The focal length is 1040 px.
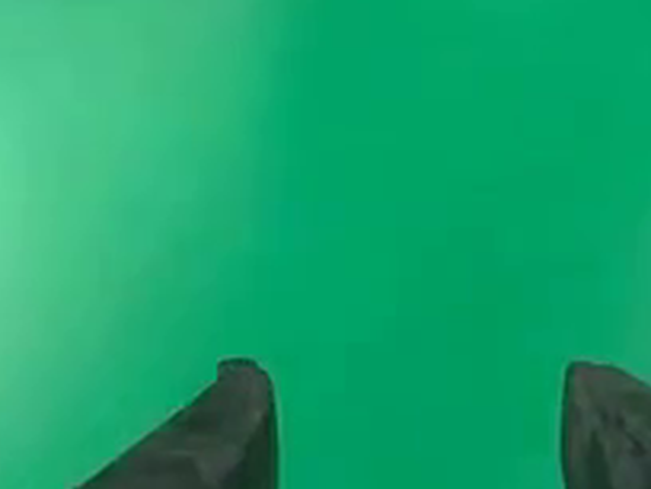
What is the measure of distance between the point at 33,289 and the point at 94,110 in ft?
0.286

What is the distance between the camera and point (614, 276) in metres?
0.324

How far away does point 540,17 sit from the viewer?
0.392m

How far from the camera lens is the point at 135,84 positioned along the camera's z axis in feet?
1.434

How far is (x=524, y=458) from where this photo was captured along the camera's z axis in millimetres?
301

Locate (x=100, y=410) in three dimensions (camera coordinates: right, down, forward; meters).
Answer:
(-0.076, 0.056, 0.352)

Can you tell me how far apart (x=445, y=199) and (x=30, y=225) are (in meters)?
0.166

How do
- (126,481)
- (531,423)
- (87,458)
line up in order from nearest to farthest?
(126,481) < (531,423) < (87,458)

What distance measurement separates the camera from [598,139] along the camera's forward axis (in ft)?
1.162

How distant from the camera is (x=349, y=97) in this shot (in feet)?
1.308

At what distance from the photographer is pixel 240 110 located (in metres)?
0.411

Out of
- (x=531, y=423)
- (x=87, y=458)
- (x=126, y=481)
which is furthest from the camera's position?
(x=87, y=458)

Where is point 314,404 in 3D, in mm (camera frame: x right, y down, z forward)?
(-4, 51, 330)

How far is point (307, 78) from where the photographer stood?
0.411m

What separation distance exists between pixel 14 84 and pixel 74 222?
94mm

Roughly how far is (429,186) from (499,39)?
2.79 inches

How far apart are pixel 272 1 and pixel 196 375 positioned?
0.175 m

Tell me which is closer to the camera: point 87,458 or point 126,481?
point 126,481

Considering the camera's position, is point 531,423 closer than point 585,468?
No

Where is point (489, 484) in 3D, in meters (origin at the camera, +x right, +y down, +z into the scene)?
(0.047, 0.069, 0.300)

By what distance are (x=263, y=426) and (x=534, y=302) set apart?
247 millimetres

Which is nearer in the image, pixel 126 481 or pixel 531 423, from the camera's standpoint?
pixel 126 481

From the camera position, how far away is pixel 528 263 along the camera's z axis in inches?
13.22
